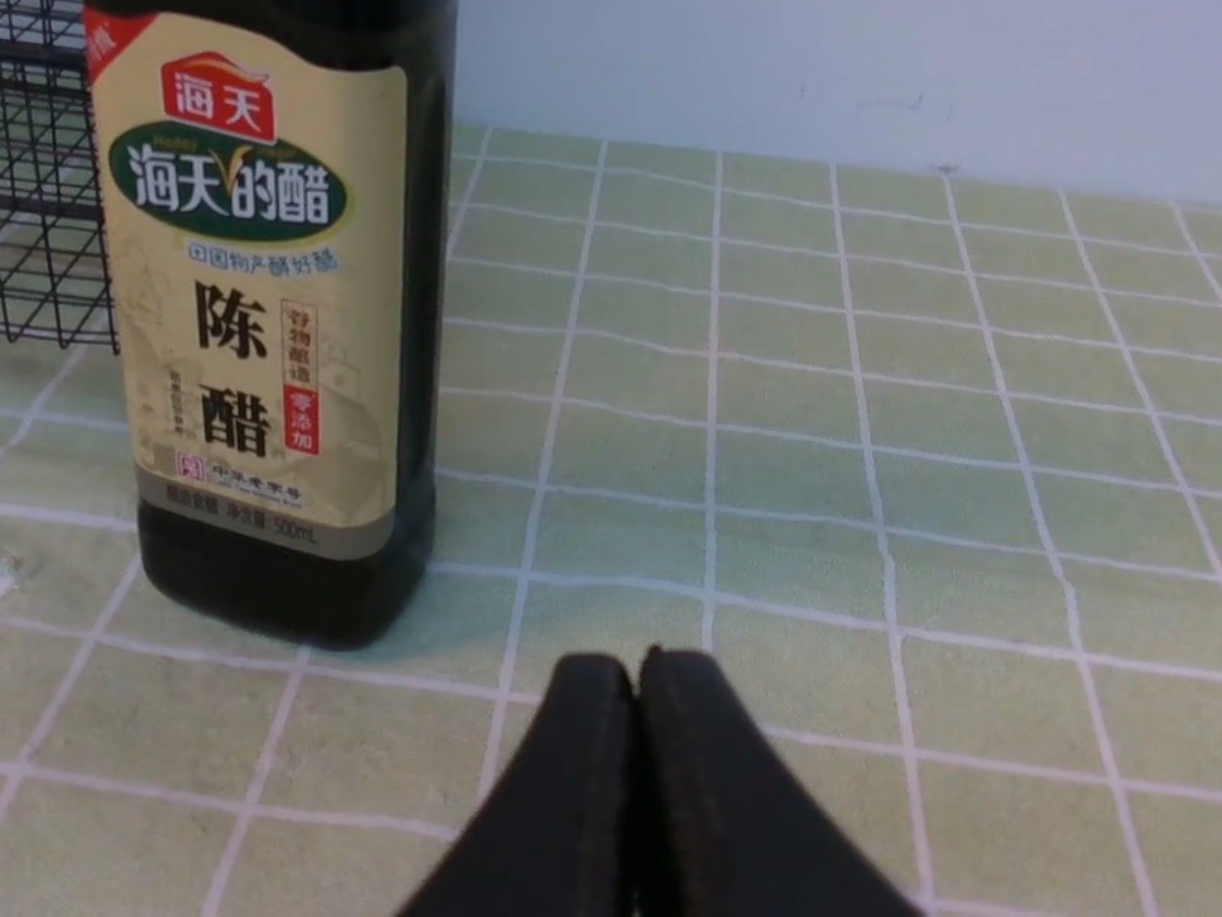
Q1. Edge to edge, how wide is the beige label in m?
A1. Roughly 0.063 meters.

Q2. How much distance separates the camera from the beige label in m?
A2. Close to 0.257 meters.

